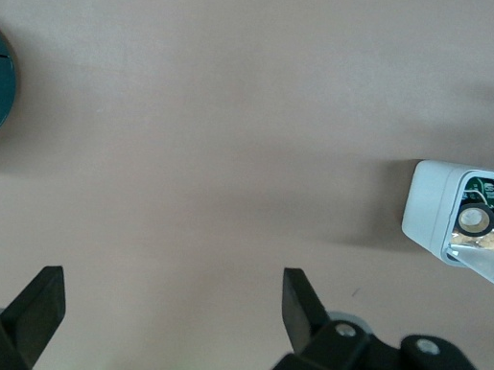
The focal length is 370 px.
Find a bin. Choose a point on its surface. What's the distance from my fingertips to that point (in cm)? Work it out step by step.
Where the fingertips would meet: pixel (173, 292), depth ≈ 16.4 cm
Bin: pixel (435, 210), depth ≈ 57.6 cm
Forward = object depth − fingertip depth = 57.6 − 16.4 = 41.2 cm
Right of the fingertips ≈ 38.4 cm
Down from the fingertips ≈ 3.0 cm
Distance = √(forward² + right² + down²) = √(41.2² + 38.4² + 3.0²) = 56.4 cm
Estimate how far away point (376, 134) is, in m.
0.643
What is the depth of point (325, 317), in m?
0.114
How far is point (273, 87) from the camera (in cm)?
62.6
